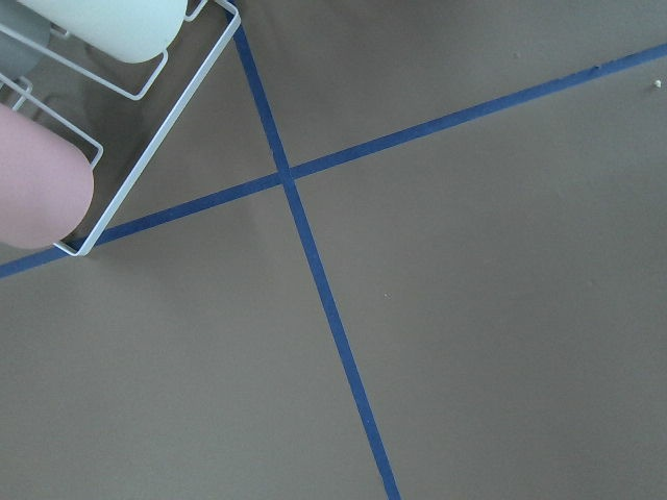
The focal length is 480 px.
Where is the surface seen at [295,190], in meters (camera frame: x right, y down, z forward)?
(-0.031, -0.050, 0.385)

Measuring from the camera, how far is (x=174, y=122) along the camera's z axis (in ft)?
1.25

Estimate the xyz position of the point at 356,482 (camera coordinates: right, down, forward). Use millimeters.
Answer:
(18, 183, 386)

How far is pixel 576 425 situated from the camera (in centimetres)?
39.0

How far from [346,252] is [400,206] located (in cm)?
5.7

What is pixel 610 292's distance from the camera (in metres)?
0.39

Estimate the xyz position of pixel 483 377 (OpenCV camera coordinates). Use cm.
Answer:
(11.9, 10.0, 38.9)

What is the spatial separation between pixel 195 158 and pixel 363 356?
0.21m

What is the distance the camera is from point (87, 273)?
1.251 feet

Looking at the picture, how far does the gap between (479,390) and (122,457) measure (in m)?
0.29

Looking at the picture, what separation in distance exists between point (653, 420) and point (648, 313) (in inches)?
3.45

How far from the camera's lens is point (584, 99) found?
39.0cm

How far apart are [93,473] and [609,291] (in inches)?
17.17

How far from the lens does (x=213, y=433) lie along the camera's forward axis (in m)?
0.38

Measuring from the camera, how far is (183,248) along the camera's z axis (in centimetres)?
38.3

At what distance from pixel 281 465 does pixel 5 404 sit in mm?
223

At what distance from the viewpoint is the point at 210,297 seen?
1.259ft

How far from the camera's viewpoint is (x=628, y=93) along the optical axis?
1.282 feet
